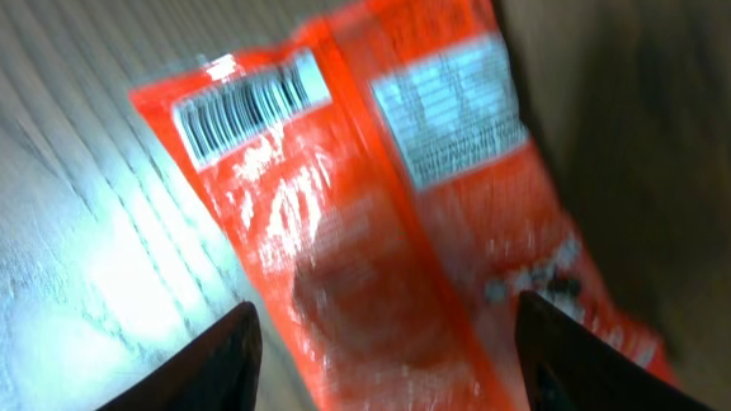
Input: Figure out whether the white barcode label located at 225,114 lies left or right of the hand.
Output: Should be left.
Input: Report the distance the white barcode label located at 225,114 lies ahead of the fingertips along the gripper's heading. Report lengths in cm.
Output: 3.3 centimeters along the approach axis.
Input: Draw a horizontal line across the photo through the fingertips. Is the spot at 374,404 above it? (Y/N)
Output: N.
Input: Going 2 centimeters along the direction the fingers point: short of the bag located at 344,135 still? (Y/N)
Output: Y
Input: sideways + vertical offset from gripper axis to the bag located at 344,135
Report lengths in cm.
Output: Move 0.9 centimeters left and 3.7 centimeters up.
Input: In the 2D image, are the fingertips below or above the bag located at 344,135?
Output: The fingertips appear below the bag located at 344,135 in the 2D image.
